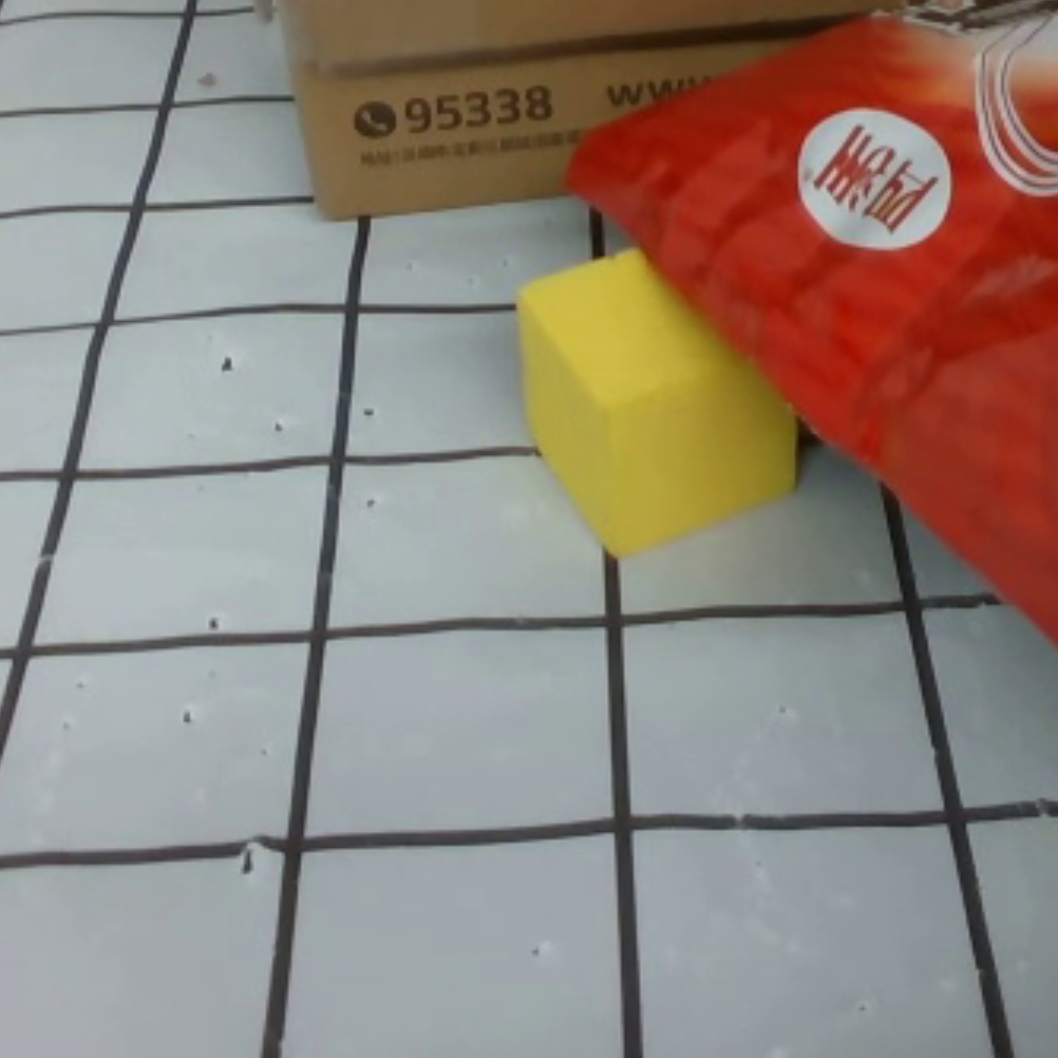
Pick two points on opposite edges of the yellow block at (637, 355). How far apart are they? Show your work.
Actual size: about 4.6 cm
Edge pixels: (601, 261), (703, 527)
Size in pixels = sqrt((703 - 601)^2 + (527 - 261)^2) = 285 px
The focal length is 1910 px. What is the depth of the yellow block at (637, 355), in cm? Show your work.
Distance from the camera = focal length * actual size / size in pixels = 1910 * 4.6 / 285 = 30.8 cm
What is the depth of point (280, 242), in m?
0.381
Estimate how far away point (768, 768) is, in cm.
27.5
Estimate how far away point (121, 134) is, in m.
0.415
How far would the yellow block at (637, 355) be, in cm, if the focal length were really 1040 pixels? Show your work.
Distance from the camera = focal length * actual size / size in pixels = 1040 * 4.6 / 285 = 16.8 cm
